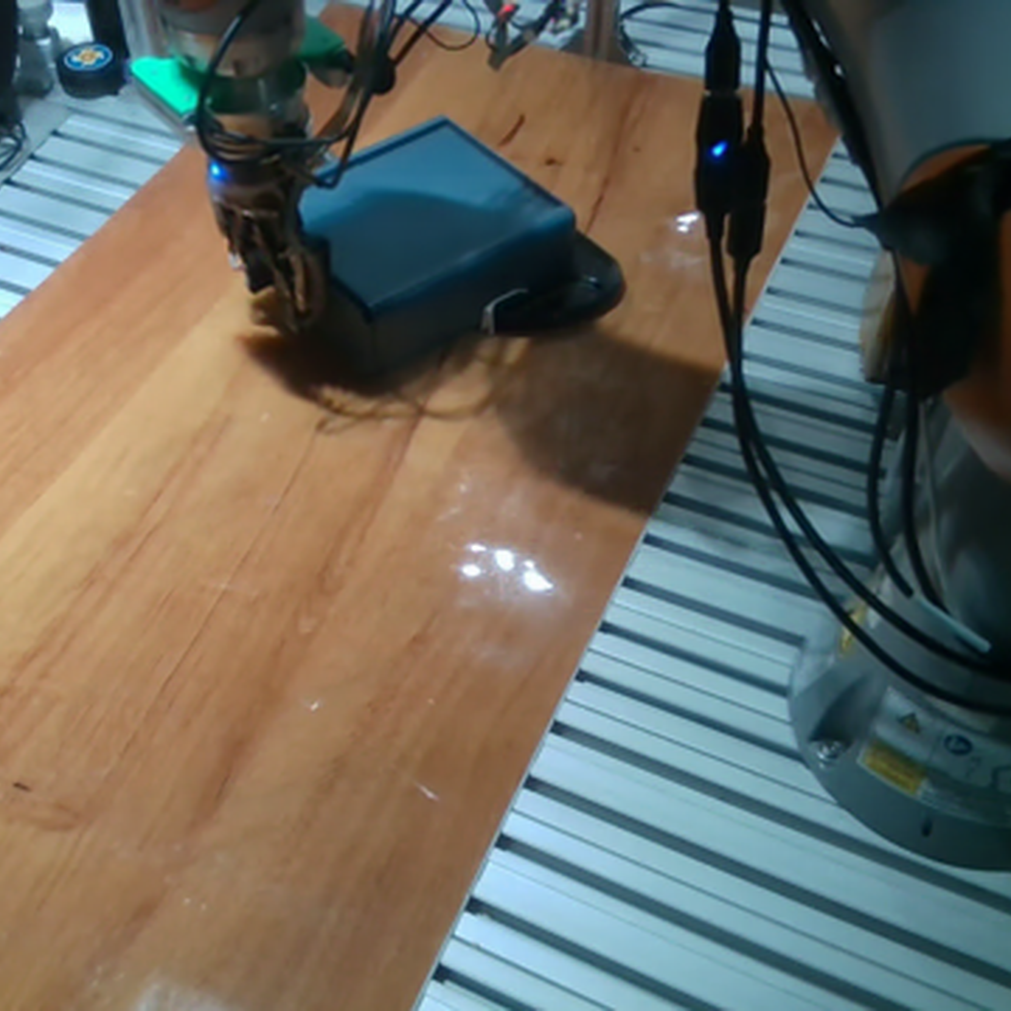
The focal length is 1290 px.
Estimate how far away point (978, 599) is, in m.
0.669
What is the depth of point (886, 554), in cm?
71.7
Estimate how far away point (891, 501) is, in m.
0.732
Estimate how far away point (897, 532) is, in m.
0.713
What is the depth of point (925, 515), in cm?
70.0
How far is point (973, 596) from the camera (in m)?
0.670
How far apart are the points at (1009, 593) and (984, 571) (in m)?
0.017
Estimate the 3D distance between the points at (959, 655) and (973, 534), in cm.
6.4
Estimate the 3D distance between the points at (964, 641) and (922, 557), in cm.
4.9
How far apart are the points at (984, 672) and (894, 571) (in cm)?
7.0
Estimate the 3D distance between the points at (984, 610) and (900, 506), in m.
0.079
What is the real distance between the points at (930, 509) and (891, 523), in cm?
2.7
